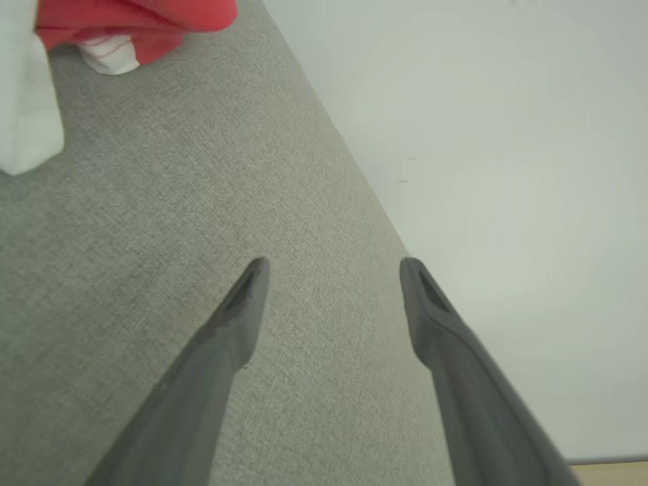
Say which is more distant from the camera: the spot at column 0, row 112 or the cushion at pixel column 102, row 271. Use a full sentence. Of the spot at column 0, row 112 and the cushion at pixel column 102, row 271, the one with the larger depth is the cushion at pixel column 102, row 271.
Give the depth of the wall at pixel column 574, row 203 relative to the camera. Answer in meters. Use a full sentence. The camera sees the wall at pixel column 574, row 203 at a depth of 0.552 m.
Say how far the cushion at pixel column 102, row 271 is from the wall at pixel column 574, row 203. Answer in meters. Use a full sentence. The cushion at pixel column 102, row 271 and the wall at pixel column 574, row 203 are 0.674 m apart.
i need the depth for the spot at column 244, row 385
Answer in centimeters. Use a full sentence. The estimated depth of the spot at column 244, row 385 from the camera is 15.1 cm.
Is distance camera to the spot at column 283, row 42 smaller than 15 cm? No.
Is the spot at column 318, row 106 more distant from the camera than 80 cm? No.
